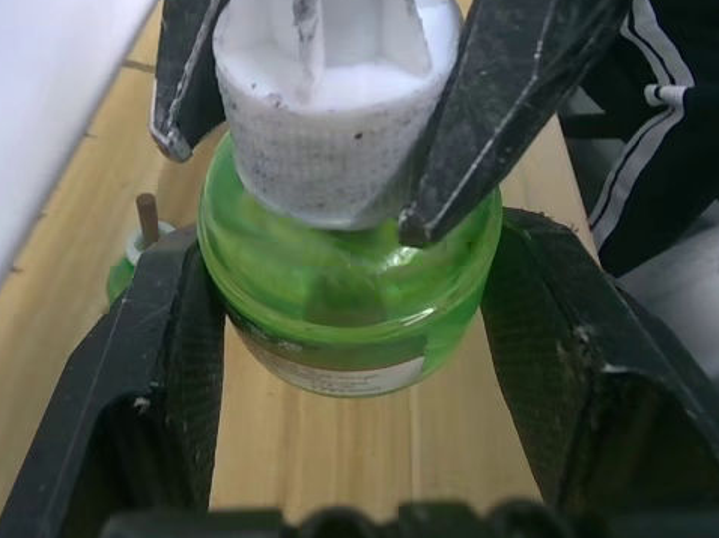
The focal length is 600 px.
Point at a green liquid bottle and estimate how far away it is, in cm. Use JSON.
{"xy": [340, 320], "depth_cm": 6.8}
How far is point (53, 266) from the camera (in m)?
0.324
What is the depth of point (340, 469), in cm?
26.0
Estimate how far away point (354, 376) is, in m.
0.075
